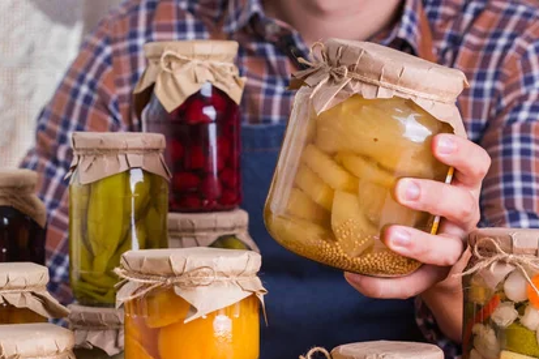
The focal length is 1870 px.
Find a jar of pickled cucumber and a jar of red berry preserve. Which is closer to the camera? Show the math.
Jar of pickled cucumber: at (359, 154), depth ≈ 115.9 cm
Jar of red berry preserve: at (196, 119), depth ≈ 137.1 cm
Compare the depths: 115.9 < 137.1
Closer: jar of pickled cucumber
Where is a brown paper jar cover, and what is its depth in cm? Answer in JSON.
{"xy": [380, 78], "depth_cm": 115.2}
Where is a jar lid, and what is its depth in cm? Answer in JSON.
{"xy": [192, 276], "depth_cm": 114.2}
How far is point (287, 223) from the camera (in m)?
1.191
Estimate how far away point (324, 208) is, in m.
1.170
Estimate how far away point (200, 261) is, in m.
1.141
